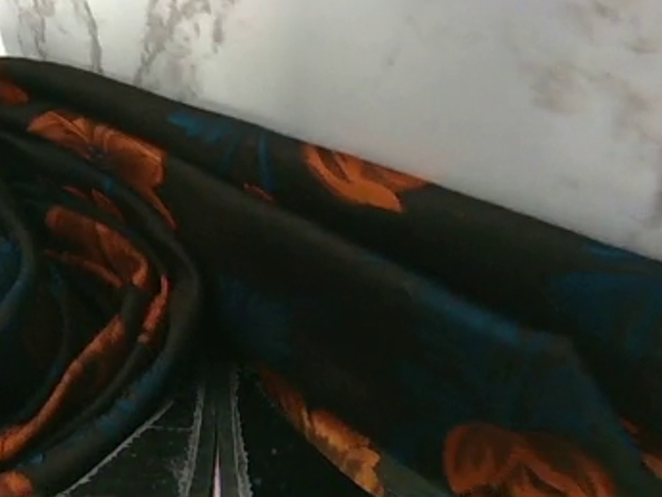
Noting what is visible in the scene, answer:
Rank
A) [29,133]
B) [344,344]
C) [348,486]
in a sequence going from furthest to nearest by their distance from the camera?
[29,133] > [344,344] > [348,486]

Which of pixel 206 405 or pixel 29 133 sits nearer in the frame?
pixel 206 405

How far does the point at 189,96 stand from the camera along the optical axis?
11.8 cm

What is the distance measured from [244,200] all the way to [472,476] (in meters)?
0.050

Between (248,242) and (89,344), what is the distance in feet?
0.108

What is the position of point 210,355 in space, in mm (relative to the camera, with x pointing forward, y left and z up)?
(133, 22, -19)

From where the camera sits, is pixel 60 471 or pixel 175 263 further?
pixel 175 263

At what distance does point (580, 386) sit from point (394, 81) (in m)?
0.042

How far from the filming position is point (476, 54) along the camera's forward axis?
87 millimetres

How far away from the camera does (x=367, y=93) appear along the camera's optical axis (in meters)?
0.098

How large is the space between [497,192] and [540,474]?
3.6cm

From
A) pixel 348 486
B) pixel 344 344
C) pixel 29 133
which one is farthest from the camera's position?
pixel 29 133

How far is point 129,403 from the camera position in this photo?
0.106 meters

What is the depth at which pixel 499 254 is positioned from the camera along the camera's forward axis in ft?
0.308

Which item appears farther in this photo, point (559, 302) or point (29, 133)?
point (29, 133)

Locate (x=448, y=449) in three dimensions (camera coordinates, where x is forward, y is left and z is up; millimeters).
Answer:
(104, -16, -27)

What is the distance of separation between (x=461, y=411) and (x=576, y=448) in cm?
1.4

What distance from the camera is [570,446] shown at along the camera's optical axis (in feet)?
0.308

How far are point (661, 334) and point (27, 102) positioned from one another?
0.360ft

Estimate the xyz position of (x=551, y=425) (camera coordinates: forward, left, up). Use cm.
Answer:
(9.4, -2.6, -2.1)

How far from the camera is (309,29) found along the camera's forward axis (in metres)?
0.098

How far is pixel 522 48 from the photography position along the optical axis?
8.4 centimetres

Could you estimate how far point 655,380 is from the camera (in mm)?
89
